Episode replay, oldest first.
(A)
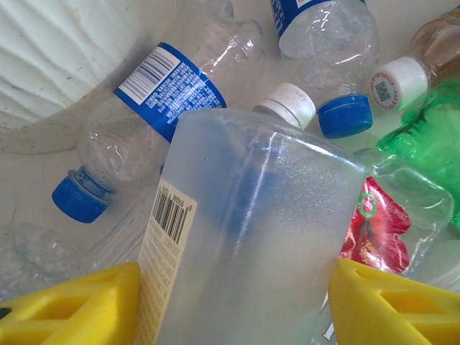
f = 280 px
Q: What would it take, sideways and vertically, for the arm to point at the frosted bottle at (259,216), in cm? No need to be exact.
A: 1 right / 3 up
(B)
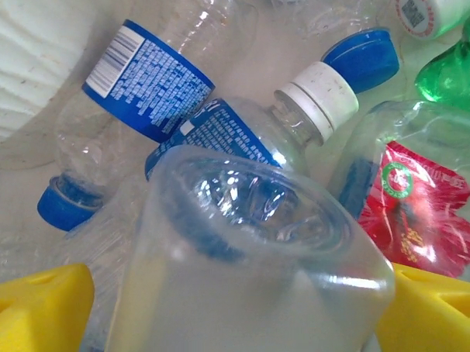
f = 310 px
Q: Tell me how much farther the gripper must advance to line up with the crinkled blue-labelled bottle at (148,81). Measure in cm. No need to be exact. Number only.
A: 7
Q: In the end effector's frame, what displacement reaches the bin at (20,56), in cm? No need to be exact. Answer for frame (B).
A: 9 left / 6 up / 7 forward
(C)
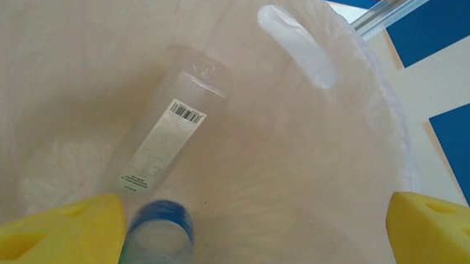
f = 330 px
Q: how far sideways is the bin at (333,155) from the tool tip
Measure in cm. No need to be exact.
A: 6 right
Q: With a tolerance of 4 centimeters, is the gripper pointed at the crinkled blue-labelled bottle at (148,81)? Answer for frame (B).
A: no
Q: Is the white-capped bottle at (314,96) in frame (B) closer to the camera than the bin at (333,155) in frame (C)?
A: yes
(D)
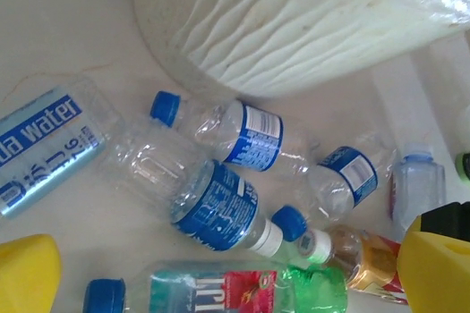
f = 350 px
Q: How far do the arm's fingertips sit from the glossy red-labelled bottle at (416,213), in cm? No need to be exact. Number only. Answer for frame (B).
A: 7
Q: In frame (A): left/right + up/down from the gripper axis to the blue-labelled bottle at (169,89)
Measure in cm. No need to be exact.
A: 3 left / 5 up
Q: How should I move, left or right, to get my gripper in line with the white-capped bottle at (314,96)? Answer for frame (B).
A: right
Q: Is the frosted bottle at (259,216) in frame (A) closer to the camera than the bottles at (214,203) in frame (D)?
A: yes
